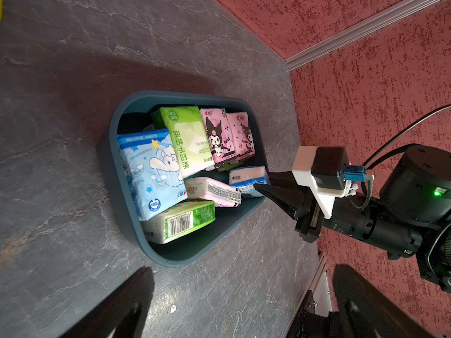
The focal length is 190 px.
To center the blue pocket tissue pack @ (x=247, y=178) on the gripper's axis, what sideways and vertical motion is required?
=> 0.6 centimetres right and 4.8 centimetres down
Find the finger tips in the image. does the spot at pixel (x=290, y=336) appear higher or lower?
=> lower
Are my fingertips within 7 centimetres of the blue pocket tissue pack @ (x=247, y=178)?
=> no
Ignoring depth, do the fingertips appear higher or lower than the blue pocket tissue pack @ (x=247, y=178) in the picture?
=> lower
